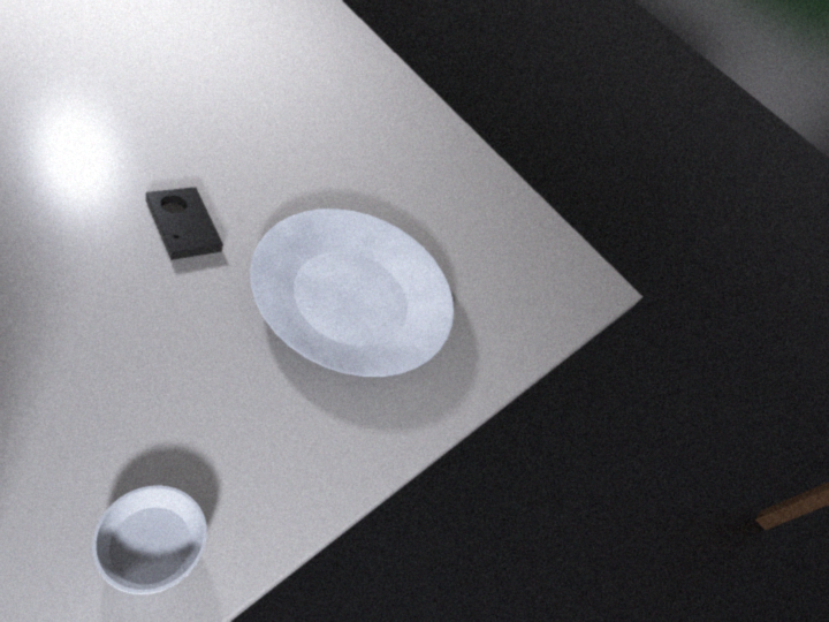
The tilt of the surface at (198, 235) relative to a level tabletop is 0 deg.
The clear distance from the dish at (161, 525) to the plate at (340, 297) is 16.9 centimetres.
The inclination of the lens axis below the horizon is 48 deg.
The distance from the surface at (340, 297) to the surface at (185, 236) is 17.7 centimetres.
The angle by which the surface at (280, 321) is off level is 27 deg.
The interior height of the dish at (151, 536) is 2.0 centimetres.
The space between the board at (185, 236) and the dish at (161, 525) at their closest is 25.4 centimetres.
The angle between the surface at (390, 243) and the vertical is 63 deg.
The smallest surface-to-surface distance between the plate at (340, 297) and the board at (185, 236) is 3.7 centimetres.
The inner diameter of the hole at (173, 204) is 2.8 centimetres.
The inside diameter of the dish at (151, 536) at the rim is 7.4 centimetres.
